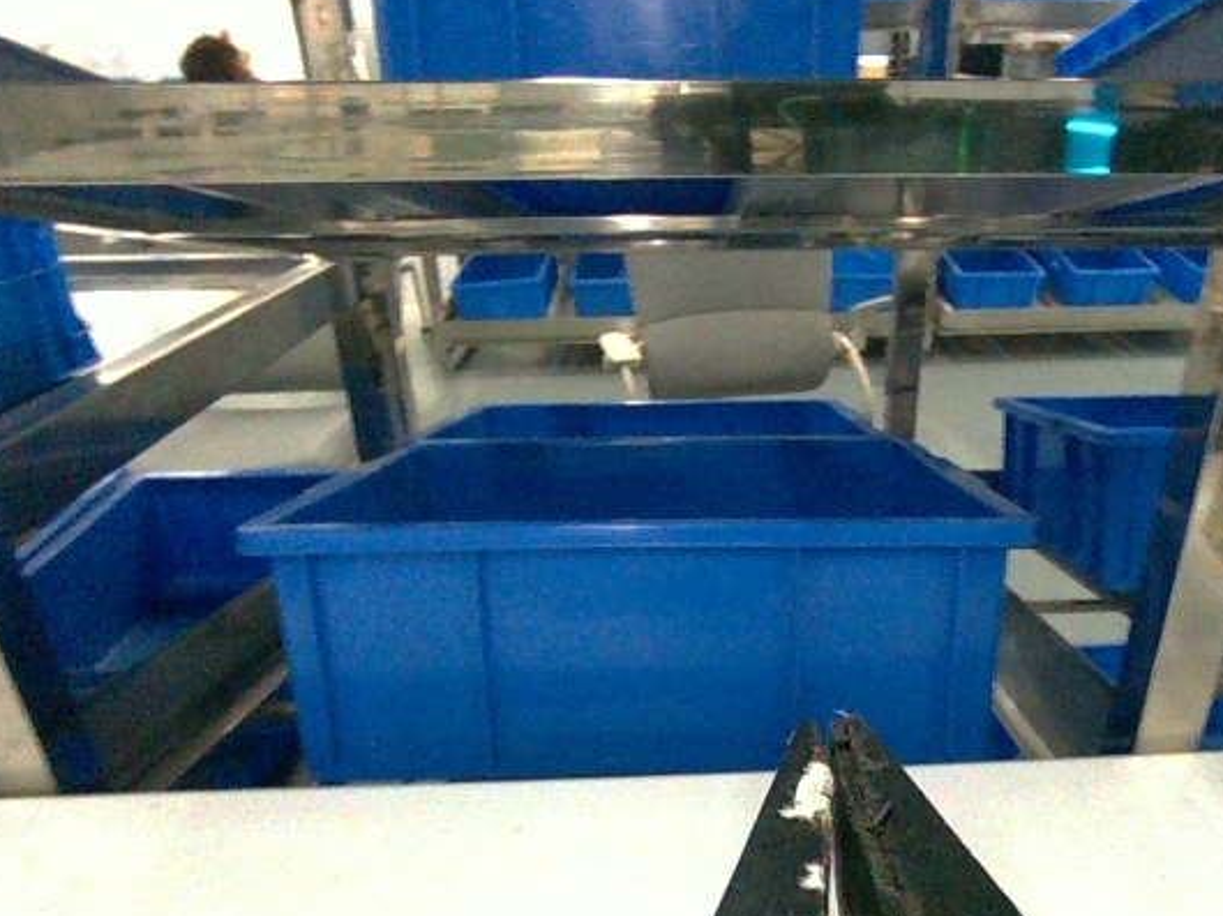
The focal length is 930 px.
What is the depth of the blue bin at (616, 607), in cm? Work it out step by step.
Real size ≈ 43.1 cm
Opposite edges: (281, 615), (999, 599)
Apparent size = sqrt((999 - 281)^2 + (615 - 599)^2) = 718 px
Depth = focal length * real size / apparent size = 930 * 43.1 / 718 = 55.8 cm
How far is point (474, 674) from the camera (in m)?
0.561
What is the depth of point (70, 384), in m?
0.667
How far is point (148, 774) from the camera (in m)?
0.630
